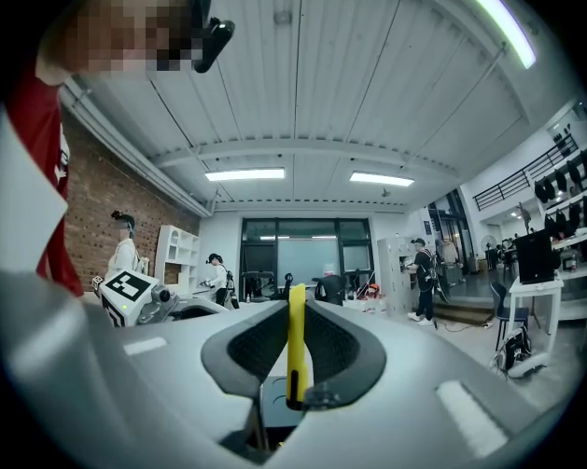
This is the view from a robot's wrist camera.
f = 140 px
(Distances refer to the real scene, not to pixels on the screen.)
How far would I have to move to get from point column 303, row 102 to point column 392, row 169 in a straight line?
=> 192 cm
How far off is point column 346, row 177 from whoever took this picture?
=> 245 cm
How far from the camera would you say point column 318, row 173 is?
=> 240 cm
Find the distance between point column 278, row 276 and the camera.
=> 334 cm
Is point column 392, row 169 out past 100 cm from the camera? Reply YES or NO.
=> YES
